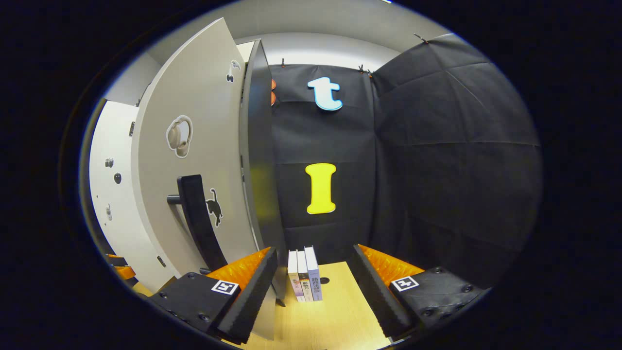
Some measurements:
1. Need to know the nearer one: the spot at pixel <305, 260> or the spot at pixel <261, 129>.
spot at pixel <261, 129>
2. In this picture, how far from the camera is the spot at pixel <431, 113>, in cm?
46.5
3. Which lies at the greater depth: the spot at pixel <247, 139> or the spot at pixel <275, 141>?
spot at pixel <275, 141>
4. If I'm looking through this camera, how far away is the spot at pixel <223, 177>, in cm?
23.0
5. In this picture, how far from the camera is the spot at pixel <257, 181>, in cm?
35.9
